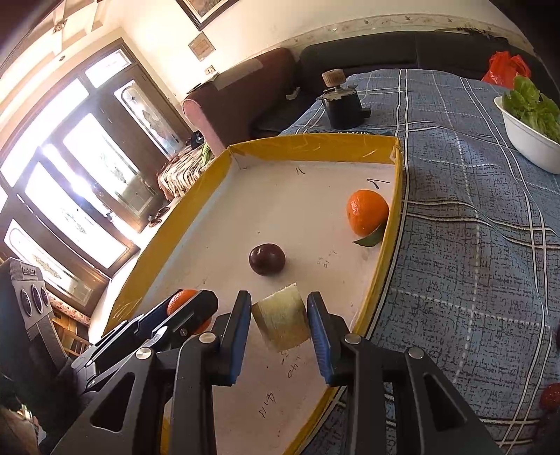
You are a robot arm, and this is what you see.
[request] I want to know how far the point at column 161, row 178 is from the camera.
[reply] 214.3 centimeters
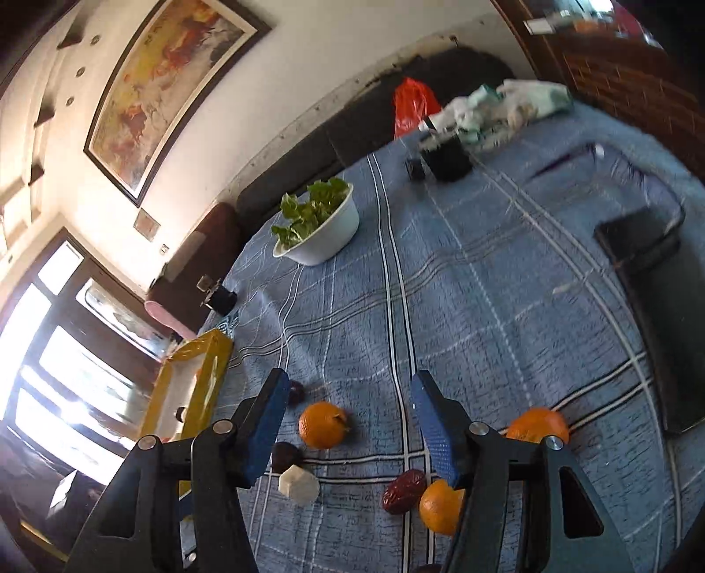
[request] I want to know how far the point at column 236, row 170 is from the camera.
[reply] 165.6 centimeters
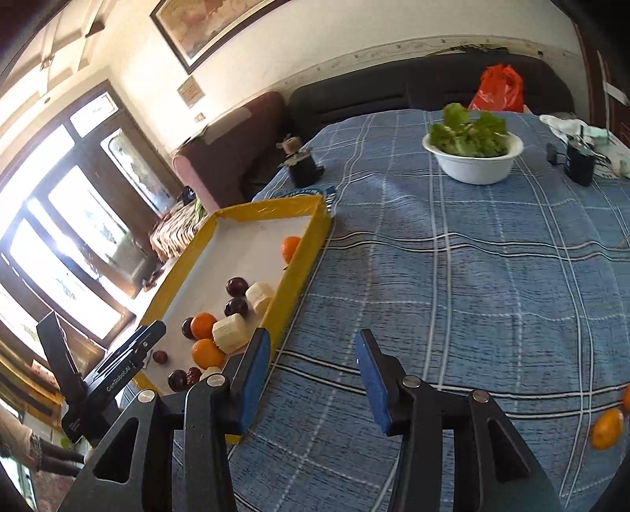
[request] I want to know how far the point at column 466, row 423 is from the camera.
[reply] 5.6 centimeters
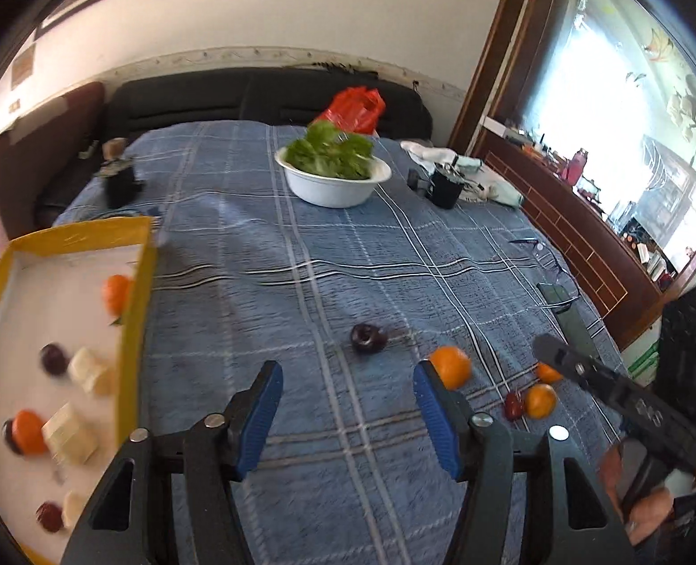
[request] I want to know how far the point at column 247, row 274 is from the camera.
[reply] 24.5 centimeters
